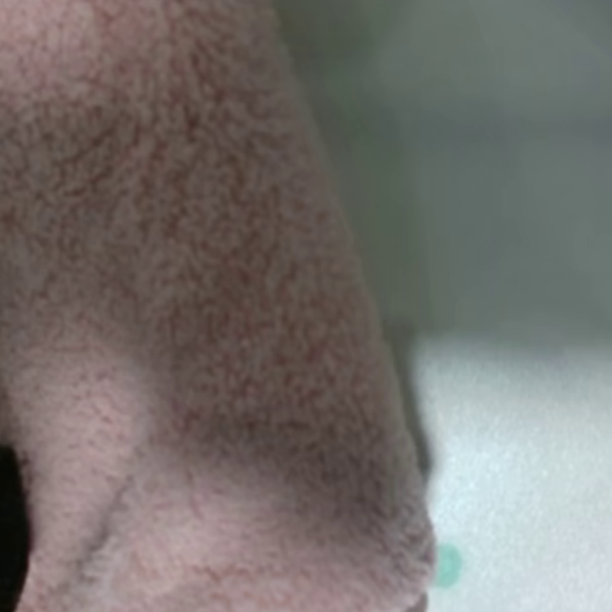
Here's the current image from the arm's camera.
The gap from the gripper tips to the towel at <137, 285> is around 0.044 m.
